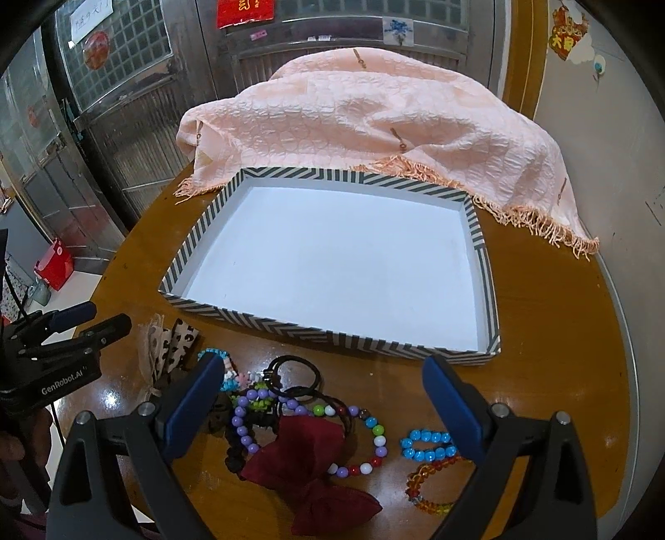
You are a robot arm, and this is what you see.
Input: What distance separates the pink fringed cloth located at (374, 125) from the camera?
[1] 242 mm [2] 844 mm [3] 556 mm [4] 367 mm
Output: [4] 367 mm
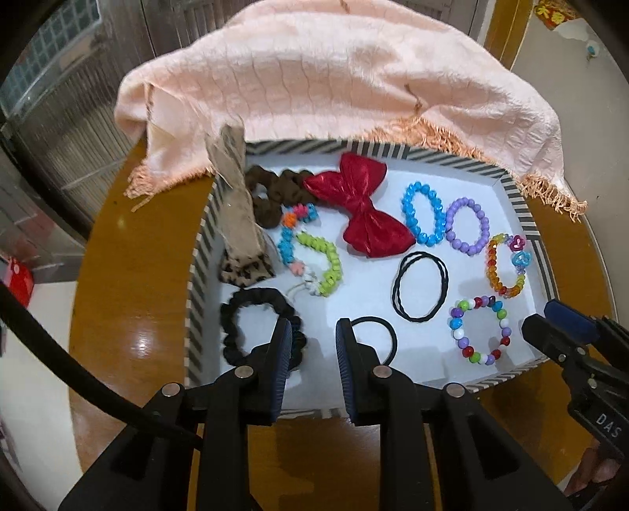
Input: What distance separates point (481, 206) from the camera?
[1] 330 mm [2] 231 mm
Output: [2] 231 mm
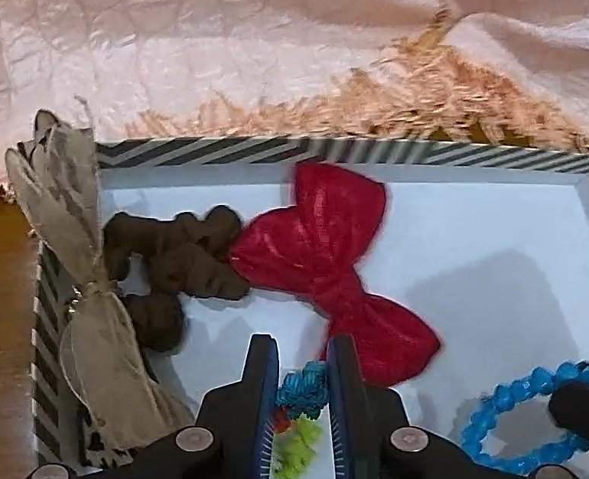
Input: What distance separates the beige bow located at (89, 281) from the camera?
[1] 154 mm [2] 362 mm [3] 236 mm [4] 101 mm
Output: [1] 154 mm
